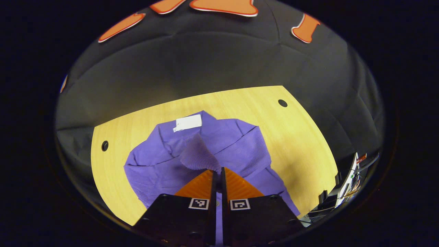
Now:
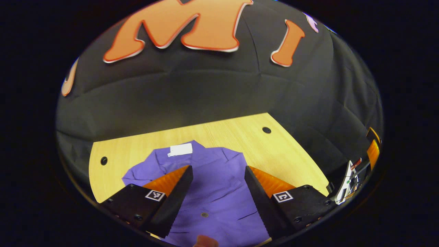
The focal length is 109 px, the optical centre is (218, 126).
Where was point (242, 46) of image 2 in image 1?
[261, 16]
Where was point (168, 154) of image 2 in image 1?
[174, 129]
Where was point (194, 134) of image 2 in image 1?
[204, 103]
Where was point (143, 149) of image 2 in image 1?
[145, 125]
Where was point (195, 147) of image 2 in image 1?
[205, 119]
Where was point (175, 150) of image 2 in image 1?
[182, 123]
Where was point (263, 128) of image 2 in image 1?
[279, 100]
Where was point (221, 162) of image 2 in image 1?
[236, 136]
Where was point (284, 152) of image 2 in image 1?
[300, 130]
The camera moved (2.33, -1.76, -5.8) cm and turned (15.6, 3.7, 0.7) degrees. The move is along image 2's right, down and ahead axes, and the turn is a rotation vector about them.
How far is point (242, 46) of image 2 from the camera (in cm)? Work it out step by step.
Same point in image 1: (261, 16)
Lens distortion: too large to triangulate
Depth by eye ≈ 26.7 cm
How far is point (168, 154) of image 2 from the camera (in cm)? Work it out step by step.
Same point in image 1: (174, 129)
Lens distortion: too large to triangulate
Depth by eye ≈ 40.6 cm
